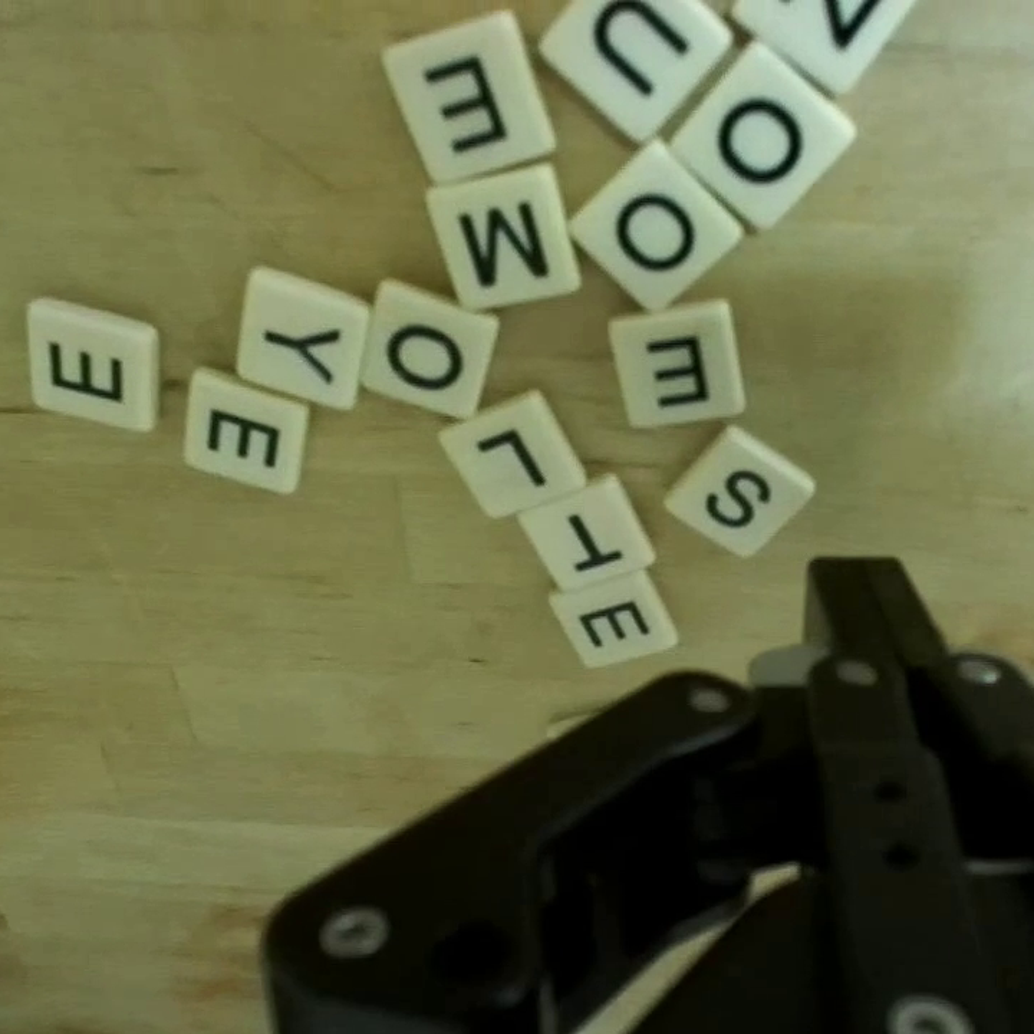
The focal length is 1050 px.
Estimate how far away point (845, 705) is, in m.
0.119
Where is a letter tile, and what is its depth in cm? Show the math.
Pixel: (430, 349)
Opposite edges: (369, 332), (487, 369)
Apparent size = √((487 - 369)² + (369 - 332)²) = 124 px
Real size ≈ 1.9 cm
Distance from the camera = focal length × real size / apparent size = 1050 × 1.9 / 124 = 16.1 cm
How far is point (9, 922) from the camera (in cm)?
26.3
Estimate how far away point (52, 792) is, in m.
0.235
